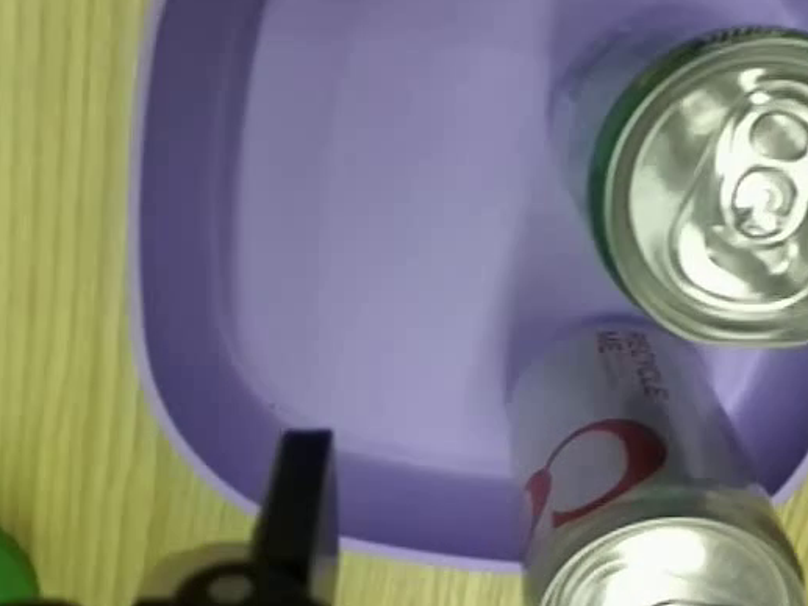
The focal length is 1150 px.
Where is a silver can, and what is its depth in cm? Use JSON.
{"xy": [664, 592], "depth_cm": 21.4}
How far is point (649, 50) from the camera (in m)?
0.290
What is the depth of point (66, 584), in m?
0.354
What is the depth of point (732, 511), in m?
0.215
